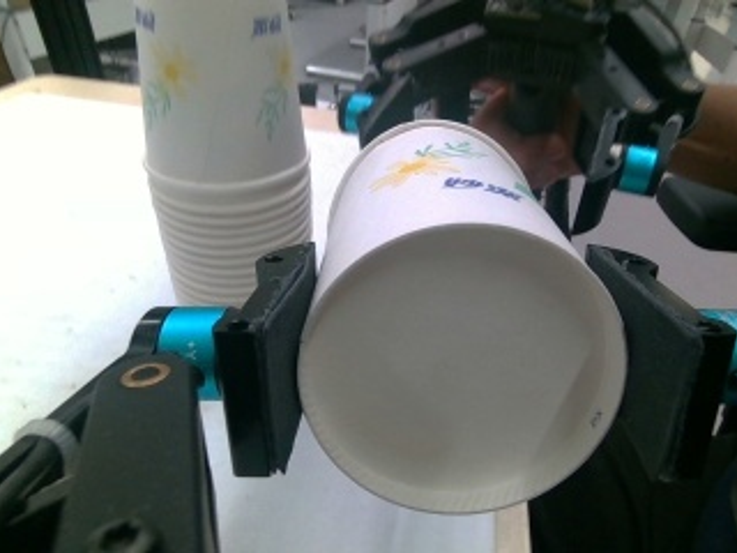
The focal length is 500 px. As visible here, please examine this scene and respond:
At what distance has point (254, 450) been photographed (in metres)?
0.08

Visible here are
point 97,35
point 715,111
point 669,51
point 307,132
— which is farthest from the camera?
point 97,35

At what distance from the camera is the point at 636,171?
0.15 meters

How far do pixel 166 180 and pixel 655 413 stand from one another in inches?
7.75

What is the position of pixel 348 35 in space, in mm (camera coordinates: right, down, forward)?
(-125, -1612, 3357)

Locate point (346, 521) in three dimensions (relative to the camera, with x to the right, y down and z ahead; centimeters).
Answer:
(-0.9, 10.0, 20.4)

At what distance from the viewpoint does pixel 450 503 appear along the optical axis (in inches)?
3.50

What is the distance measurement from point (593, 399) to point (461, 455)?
2.4cm

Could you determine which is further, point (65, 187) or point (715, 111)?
point (65, 187)

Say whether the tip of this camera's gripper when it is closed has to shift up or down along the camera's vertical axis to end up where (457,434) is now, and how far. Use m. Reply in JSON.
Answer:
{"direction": "down", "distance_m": 0.020}

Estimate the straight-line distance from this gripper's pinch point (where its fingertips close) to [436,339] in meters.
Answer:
0.03

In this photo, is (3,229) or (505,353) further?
(3,229)

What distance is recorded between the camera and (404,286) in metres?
0.08

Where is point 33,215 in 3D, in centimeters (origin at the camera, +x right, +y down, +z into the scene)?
(-23.8, -4.4, 37.4)

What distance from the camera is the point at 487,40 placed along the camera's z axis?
0.20 metres

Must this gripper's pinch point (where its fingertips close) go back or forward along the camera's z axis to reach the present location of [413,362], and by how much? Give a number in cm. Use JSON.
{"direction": "back", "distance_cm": 3.2}

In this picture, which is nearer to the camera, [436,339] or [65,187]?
[436,339]

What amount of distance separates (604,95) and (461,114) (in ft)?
0.21

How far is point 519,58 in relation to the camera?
0.20m

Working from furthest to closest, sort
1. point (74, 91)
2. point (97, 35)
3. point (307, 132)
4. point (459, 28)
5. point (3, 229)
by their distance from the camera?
1. point (97, 35)
2. point (74, 91)
3. point (307, 132)
4. point (3, 229)
5. point (459, 28)

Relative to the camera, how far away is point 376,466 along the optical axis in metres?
0.09

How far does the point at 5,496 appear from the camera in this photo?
59 millimetres

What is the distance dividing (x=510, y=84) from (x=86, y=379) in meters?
0.25

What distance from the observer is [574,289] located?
0.07 metres

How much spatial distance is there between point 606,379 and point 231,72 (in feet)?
0.55

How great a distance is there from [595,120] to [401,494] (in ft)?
0.50

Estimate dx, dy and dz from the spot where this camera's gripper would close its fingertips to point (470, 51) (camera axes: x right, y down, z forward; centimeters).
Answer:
(2.4, -9.9, 8.7)
